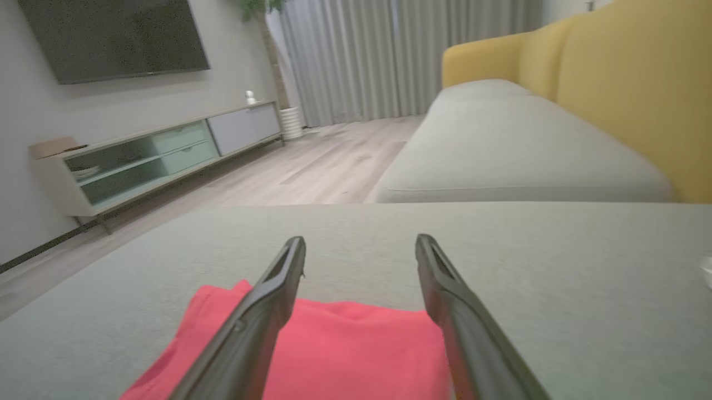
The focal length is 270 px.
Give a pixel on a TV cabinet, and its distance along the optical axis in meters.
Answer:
[151,155], 1.856 meters

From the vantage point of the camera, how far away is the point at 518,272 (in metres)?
0.243

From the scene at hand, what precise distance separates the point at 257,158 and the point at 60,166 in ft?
5.030

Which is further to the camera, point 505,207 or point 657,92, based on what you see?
point 657,92

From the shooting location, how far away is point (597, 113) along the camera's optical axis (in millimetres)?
808

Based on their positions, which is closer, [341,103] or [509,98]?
[509,98]

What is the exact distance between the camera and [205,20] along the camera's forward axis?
8.013ft

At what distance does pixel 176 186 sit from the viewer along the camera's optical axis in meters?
2.354

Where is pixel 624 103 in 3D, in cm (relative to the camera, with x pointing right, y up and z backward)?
(67.1, 29.7, -65.2)

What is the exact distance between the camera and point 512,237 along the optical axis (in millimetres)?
292

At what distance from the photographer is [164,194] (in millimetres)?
2186

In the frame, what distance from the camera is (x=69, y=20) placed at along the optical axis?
150.7 centimetres

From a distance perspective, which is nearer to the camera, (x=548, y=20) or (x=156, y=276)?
(x=156, y=276)

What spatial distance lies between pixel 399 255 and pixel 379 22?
146.87 inches

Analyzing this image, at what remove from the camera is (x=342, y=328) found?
0.599 feet

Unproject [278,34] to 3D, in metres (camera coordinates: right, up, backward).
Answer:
(-1.005, 2.437, -3.498)

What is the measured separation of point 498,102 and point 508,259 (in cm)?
111.2

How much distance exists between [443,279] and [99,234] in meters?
2.295
